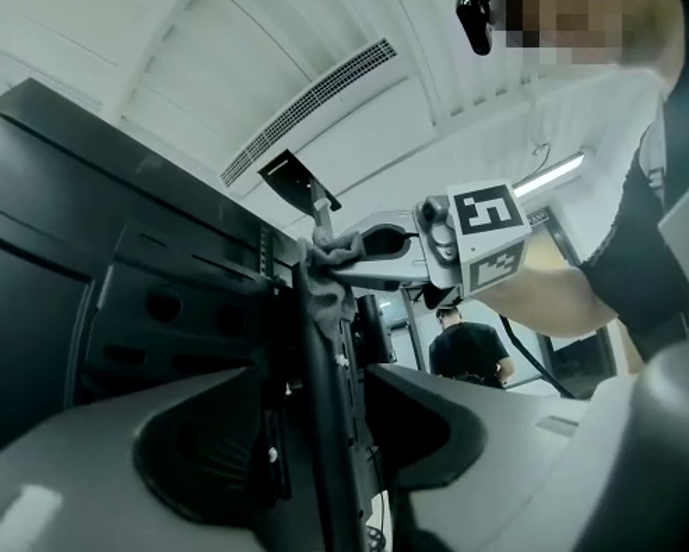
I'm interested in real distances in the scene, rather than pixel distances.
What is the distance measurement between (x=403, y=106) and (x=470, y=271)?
4.561ft

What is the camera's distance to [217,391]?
0.061 m

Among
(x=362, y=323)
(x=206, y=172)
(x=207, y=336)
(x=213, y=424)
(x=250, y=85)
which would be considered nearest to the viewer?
(x=213, y=424)

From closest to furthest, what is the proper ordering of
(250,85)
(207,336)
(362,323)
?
1. (207,336)
2. (362,323)
3. (250,85)

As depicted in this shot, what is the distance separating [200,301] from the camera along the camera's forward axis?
0.163 m

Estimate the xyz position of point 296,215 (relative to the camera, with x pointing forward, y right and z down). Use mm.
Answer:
(1791, -415, -536)

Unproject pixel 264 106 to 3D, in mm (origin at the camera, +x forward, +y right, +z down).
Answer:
(1108, -500, -1140)

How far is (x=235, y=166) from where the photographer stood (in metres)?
1.235

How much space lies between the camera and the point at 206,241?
0.277 m

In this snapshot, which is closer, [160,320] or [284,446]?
[160,320]

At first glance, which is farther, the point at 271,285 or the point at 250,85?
the point at 250,85

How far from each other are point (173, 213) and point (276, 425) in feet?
1.085

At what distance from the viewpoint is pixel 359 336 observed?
1.457ft

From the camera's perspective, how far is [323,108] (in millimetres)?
1001

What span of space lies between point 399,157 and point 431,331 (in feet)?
8.070

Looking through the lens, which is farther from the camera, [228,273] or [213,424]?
[228,273]

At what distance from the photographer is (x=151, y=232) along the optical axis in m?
0.136

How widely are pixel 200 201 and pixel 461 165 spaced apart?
2504 mm

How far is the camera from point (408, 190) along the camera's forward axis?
224.8cm

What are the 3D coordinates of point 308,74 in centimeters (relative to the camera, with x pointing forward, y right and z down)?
(99.4, -18.4, -126.1)

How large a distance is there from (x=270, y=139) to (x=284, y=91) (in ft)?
1.171

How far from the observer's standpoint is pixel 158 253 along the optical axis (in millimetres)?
138

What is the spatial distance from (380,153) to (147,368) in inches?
63.56
